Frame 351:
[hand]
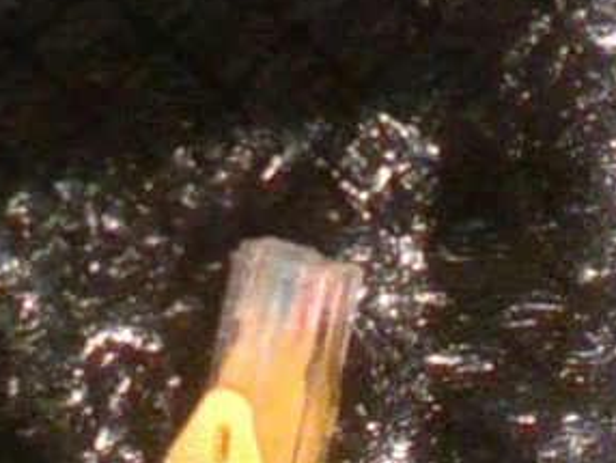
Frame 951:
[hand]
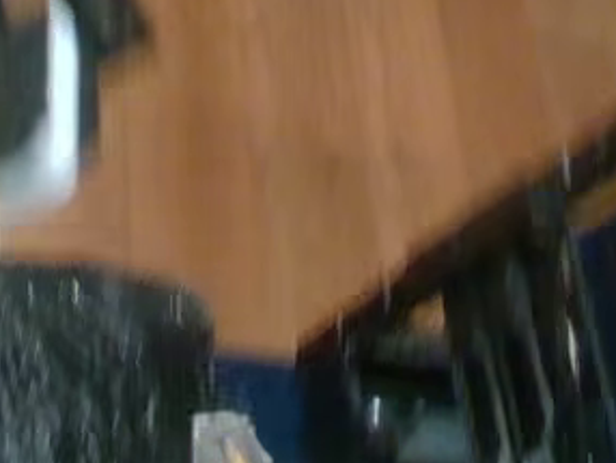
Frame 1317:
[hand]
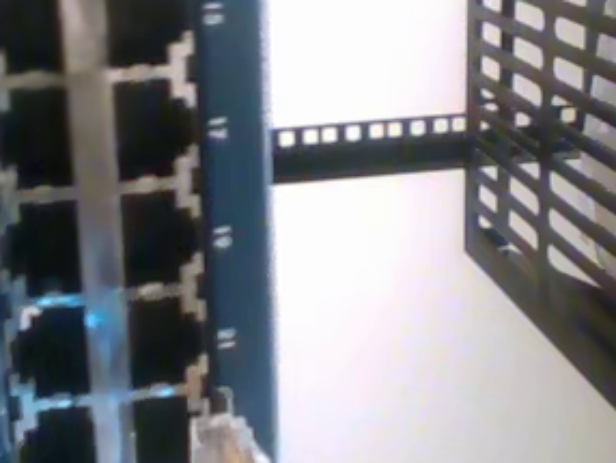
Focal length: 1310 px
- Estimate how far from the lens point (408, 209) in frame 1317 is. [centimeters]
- About 328.8 cm.
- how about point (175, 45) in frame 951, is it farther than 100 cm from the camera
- Yes
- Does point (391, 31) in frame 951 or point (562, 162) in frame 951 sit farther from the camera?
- Point (391, 31) in frame 951 is the more distant one.
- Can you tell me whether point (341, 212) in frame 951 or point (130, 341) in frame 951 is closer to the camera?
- It looks like point (130, 341) in frame 951 is nearer.
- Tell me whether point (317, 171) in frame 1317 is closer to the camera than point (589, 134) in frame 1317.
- No
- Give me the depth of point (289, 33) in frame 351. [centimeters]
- It's about 12.8 cm away.
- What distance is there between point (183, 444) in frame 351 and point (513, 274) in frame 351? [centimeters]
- ~4.1 cm
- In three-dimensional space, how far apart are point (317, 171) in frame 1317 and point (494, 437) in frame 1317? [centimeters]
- The distance is about 271.3 cm.
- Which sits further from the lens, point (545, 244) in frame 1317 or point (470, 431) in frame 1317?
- I'd go with point (470, 431) in frame 1317.
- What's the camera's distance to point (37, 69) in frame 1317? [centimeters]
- Roughly 15.5 cm.
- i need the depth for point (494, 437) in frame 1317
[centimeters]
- Its depth is about 356.5 cm.
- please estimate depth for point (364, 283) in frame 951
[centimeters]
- About 151.4 cm from the camera.
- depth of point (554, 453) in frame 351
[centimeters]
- Roughly 15.6 cm.
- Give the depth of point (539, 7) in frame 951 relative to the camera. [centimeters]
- Roughly 187.3 cm from the viewpoint.
